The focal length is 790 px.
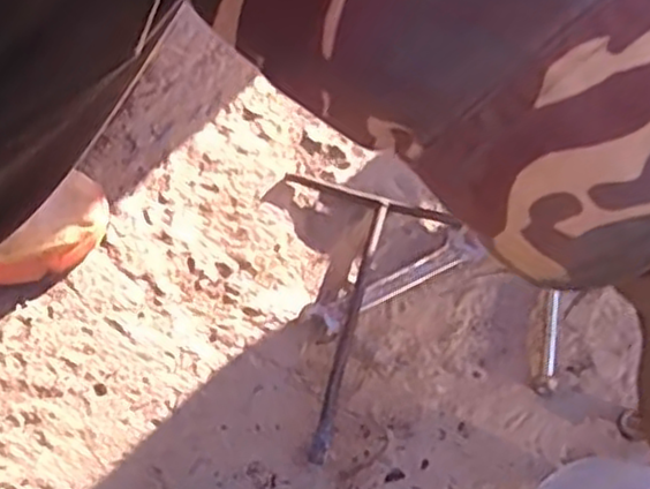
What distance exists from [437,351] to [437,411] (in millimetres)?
51

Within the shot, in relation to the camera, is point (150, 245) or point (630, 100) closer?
point (630, 100)

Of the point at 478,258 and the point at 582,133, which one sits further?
the point at 478,258

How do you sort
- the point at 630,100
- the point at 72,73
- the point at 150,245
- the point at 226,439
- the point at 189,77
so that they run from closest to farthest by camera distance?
the point at 630,100
the point at 72,73
the point at 226,439
the point at 150,245
the point at 189,77

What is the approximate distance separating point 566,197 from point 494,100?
0.095 ft

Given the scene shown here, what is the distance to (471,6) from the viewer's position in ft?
0.68

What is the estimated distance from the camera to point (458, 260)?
2.220 ft

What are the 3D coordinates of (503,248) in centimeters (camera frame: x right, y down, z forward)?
(5.0, 0.2, 23.3)

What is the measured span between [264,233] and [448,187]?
0.45 m

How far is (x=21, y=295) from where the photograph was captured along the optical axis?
1.980 ft

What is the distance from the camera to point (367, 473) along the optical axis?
1.890 ft

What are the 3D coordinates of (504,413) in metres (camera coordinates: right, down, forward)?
(0.137, 0.130, 0.616)

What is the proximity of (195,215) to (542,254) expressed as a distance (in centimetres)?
48.1

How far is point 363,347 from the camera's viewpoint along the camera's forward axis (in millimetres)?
629

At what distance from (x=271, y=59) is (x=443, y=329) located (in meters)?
0.42

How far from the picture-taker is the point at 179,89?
737 millimetres

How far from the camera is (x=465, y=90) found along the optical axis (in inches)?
8.11

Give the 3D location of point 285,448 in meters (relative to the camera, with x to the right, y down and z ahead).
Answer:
(-0.029, 0.150, 0.574)

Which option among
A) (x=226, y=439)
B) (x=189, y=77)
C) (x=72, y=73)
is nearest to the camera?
(x=72, y=73)

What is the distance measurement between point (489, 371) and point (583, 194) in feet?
1.50

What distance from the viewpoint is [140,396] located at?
57.8 centimetres

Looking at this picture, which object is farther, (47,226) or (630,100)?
(47,226)

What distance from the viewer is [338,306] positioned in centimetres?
64.3
